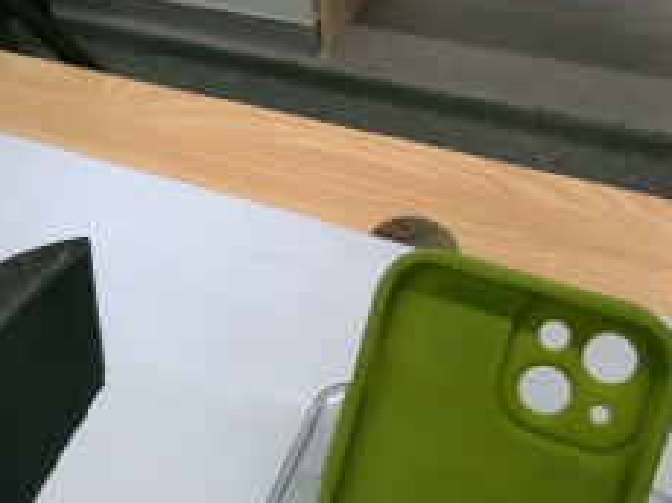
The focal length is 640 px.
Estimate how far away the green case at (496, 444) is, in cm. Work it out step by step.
Physical size ≈ 7.6 cm
Edges: (345, 401), (651, 489)
Apparent size = √((651 - 345)² + (489 - 401)²) = 318 px
Distance = focal length × physical size / apparent size = 640 × 7.6 / 318 = 15.3 cm
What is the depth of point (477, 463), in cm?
16.5
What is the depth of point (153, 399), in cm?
26.0
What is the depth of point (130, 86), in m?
0.45
